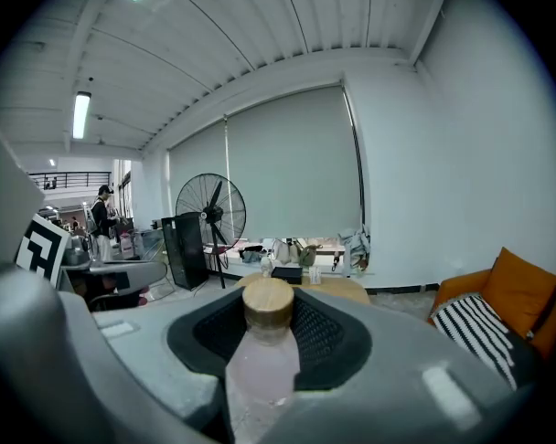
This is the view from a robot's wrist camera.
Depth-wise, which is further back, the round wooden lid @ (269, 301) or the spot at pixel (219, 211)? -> the spot at pixel (219, 211)
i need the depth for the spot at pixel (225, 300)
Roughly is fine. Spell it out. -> eight centimetres
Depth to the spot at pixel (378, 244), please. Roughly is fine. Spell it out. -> one hundred twenty-two centimetres
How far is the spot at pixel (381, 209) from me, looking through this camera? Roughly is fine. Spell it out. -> one hundred seventeen centimetres
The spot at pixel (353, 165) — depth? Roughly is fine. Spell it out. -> one hundred forty centimetres
